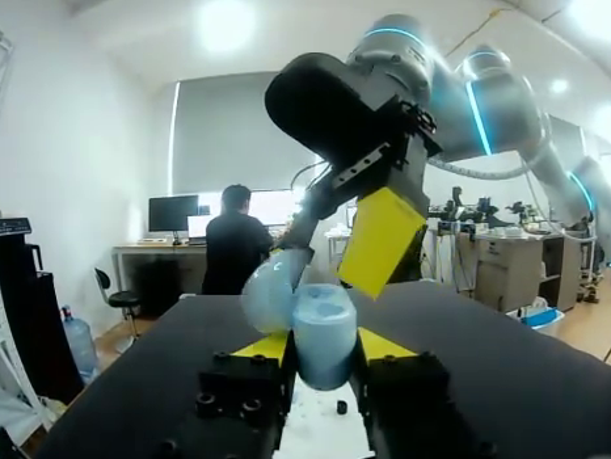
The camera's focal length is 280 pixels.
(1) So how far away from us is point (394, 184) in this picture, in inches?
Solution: The depth is 4.2 in.
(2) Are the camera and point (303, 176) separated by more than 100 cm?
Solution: yes
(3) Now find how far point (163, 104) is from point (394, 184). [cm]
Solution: Just about 324.1 cm.
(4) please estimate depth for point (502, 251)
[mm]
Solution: Roughly 1449 mm from the viewpoint.
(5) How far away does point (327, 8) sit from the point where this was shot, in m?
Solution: About 1.576 m.
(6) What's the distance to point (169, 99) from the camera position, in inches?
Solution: Estimated at 100.4 in.
